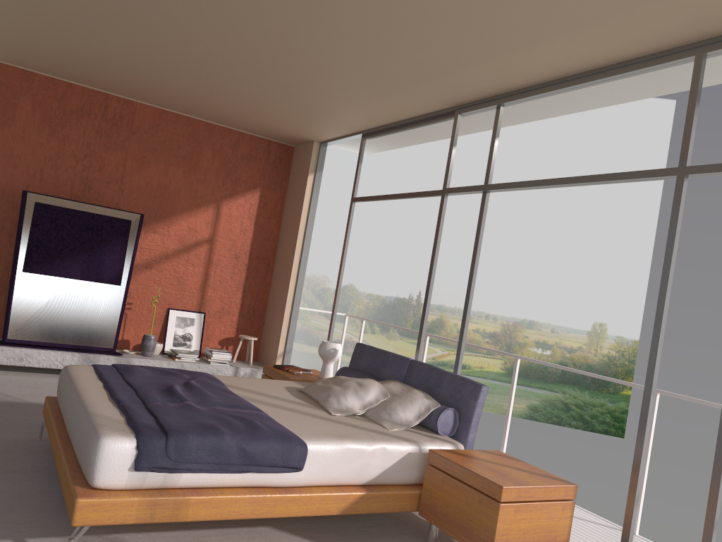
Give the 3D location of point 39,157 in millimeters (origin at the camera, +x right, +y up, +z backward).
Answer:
(-3492, 1236, -6784)

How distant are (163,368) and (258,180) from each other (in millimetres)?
3872

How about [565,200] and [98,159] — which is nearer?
[98,159]

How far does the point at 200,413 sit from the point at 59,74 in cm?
493

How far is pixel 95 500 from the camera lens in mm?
2792

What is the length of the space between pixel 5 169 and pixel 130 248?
59.2 inches

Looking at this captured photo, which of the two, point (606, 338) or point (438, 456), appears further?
point (606, 338)

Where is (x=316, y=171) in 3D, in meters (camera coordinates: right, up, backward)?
(-0.56, 1.24, -7.80)

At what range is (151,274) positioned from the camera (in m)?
7.45

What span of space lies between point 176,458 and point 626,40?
11.3 feet

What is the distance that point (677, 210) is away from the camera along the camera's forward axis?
141 inches

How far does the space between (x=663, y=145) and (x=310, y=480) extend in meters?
23.7

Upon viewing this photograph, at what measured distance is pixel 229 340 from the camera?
7.98m

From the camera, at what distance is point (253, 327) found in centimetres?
814

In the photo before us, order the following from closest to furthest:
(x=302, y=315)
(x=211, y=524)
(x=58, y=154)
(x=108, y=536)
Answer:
(x=108, y=536) → (x=211, y=524) → (x=58, y=154) → (x=302, y=315)

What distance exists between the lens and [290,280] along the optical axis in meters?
7.73

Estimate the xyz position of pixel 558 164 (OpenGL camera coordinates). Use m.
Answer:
(7.51, 4.07, -23.84)

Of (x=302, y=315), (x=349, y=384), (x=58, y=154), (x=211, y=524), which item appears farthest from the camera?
(x=302, y=315)

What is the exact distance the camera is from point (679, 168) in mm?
3603

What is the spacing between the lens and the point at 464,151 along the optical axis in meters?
24.4

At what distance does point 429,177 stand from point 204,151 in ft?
57.9

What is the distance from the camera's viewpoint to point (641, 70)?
13.0 ft
